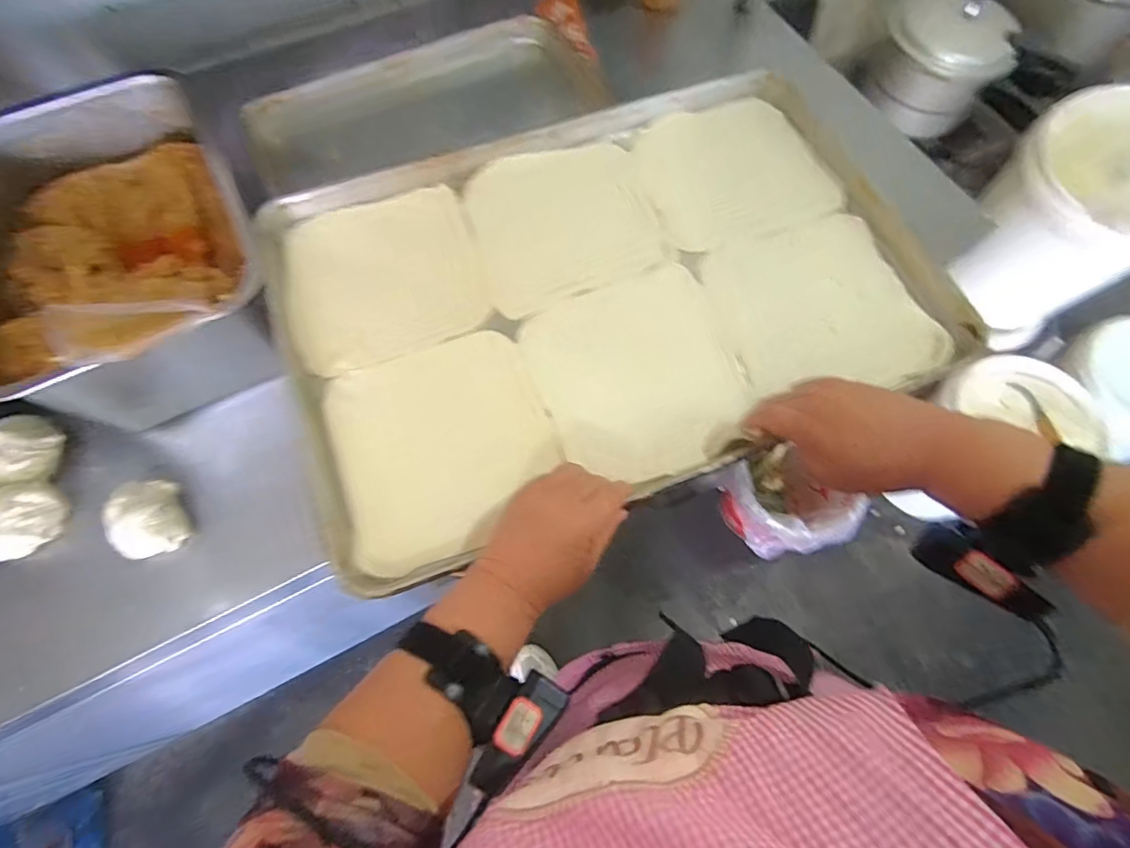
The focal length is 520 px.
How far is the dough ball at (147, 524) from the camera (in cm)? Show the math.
Endpoints: (102, 521), (192, 522)
Actual span ≈ 9.4 cm
Span in pixels = √((192 - 102)² + (522 - 521)²) = 90 px
Distance from the camera = focal length · actual span / span in pixels = 520 · 9.4 / 90 = 54.3 cm
